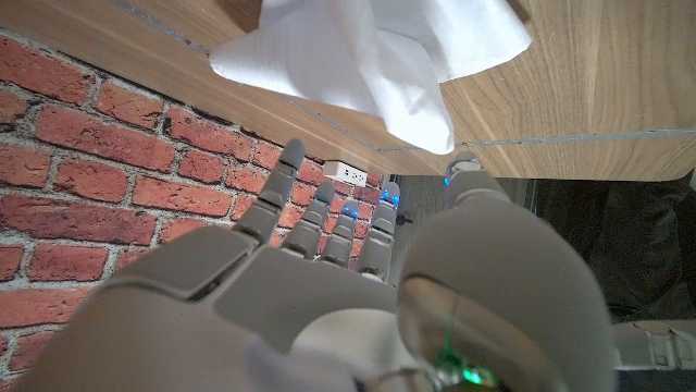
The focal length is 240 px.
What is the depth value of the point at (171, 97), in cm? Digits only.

49.5

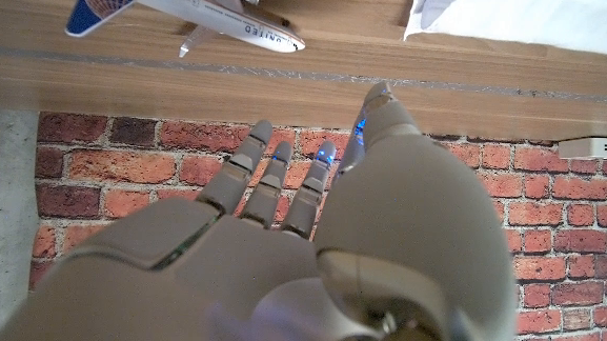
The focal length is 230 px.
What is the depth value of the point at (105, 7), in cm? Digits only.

13.5

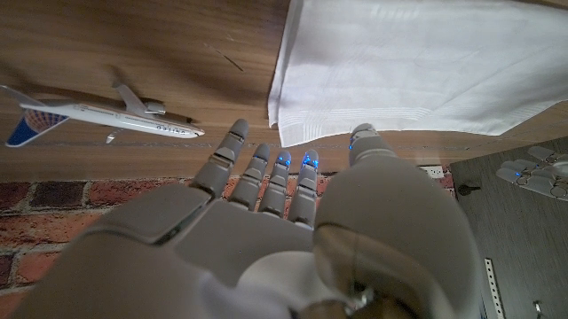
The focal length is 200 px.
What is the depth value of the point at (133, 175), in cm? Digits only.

47.1

